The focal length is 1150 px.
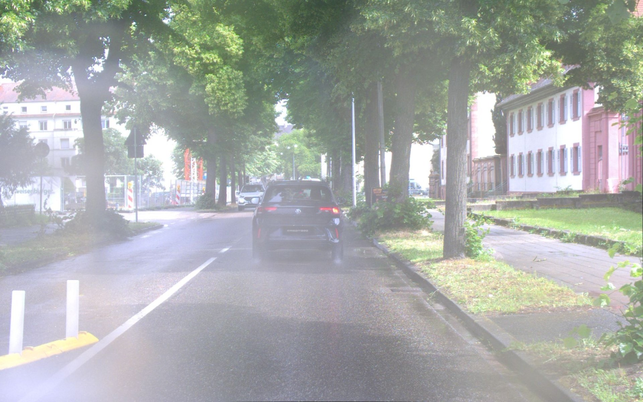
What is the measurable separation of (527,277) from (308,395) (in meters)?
7.97

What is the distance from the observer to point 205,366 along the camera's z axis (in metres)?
9.25

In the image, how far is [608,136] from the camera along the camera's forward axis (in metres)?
59.7

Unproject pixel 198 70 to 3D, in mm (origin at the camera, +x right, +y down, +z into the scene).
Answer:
(-7473, -7725, 70828)

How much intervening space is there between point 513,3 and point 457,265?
4278 mm

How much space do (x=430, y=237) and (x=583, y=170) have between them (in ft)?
127

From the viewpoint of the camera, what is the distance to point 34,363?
367 inches

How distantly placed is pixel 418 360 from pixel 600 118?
175ft

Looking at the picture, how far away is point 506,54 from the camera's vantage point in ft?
60.6

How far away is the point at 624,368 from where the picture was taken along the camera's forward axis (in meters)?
8.24

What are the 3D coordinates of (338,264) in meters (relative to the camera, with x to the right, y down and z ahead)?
(0.36, 1.23, 20.97)

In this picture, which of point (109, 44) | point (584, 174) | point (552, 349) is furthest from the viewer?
point (584, 174)

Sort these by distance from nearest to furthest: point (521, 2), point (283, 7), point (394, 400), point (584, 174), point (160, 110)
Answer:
point (394, 400)
point (521, 2)
point (283, 7)
point (584, 174)
point (160, 110)

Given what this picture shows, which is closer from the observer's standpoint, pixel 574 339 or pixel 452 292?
pixel 574 339

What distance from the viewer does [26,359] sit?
364 inches

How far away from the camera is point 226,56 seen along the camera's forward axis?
6406cm

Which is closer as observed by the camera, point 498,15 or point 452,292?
point 452,292

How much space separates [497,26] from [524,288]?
5.95m

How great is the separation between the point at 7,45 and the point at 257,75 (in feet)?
198

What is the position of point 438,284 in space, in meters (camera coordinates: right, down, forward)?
(1.67, 1.22, 16.12)

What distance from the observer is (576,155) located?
213 ft

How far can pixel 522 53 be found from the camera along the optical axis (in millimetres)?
18303

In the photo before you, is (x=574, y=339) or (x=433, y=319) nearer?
(x=574, y=339)
